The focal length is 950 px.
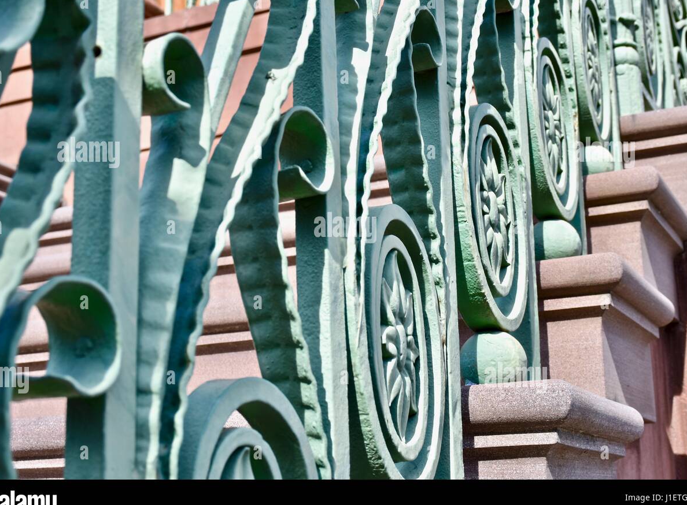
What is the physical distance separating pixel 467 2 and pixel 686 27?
9.63 feet

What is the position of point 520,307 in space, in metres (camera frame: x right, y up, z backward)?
(0.35, -0.11, -1.88)

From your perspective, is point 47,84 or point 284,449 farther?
point 284,449

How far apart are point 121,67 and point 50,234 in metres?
2.57

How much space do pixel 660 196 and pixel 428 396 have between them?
1.41m

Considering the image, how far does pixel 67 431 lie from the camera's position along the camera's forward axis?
757 mm

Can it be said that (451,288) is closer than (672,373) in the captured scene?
Yes

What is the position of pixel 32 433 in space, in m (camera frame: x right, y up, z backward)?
(-0.58, -0.34, -1.77)

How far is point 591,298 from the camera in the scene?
81.1 inches

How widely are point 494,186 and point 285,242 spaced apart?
811 mm

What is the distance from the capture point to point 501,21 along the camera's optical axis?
6.92 feet

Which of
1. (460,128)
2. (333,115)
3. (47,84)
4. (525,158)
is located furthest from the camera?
(525,158)

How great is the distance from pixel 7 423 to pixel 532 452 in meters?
1.08

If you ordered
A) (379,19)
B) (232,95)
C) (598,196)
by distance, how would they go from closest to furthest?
(379,19)
(598,196)
(232,95)

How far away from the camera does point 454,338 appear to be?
4.96 ft

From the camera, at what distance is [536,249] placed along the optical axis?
236cm

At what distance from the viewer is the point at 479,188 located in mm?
1777

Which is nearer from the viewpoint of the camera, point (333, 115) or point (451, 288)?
point (333, 115)

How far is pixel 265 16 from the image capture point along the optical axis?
479cm

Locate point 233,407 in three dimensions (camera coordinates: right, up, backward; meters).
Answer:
(-0.11, -0.15, -0.91)

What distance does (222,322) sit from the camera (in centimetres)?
218

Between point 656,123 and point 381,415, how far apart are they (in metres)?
2.07

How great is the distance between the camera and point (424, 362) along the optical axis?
138cm
